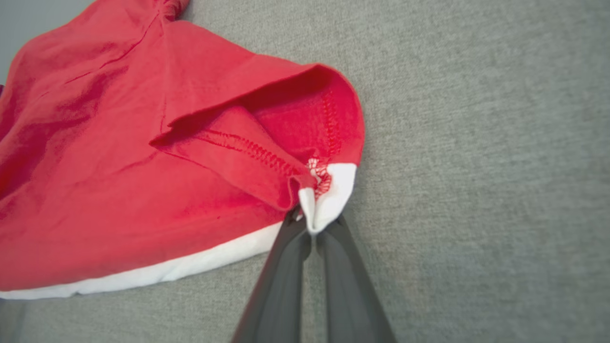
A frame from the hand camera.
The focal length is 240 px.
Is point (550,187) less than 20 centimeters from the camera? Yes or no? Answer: yes
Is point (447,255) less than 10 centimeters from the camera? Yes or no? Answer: yes
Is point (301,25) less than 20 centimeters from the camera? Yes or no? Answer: yes
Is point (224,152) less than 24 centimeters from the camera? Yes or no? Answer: yes
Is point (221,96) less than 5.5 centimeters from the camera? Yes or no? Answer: no
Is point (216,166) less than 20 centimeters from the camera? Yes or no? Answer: yes
